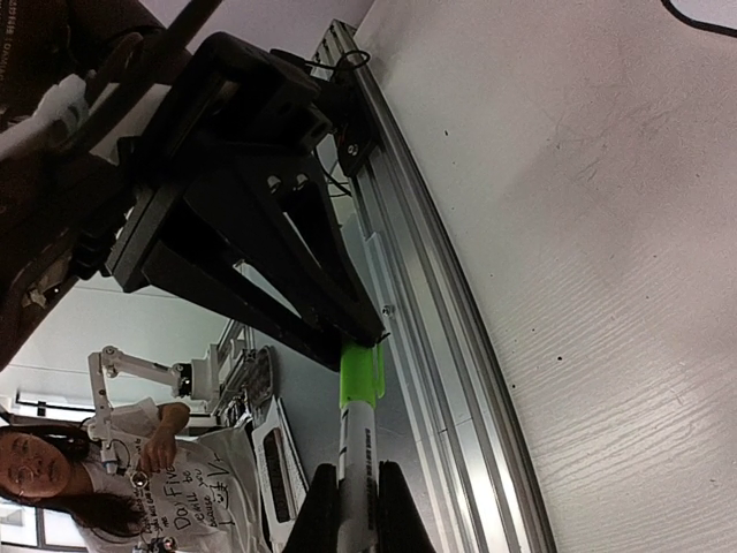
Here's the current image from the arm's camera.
Distance from the cap at column 362, row 373 to the person at column 45, row 468?
36.6 inches

Distance from the point at column 609, row 29 to the point at column 623, row 381?
9.0 inches

Distance from the point at column 354, row 201 to the point at column 658, row 388?
14.4 inches

Distance from the point at column 359, row 24 to the point at column 640, row 400?
24.8 inches

Would you say the person at column 45, row 468 lies more than 59 inches from where the camera is? Return a boolean.
False

Distance from camera: which is greater, the point at column 658, row 388 or the cap at column 362, row 373?
The point at column 658, row 388

camera to the point at column 86, row 228 distance pls
2.7 inches

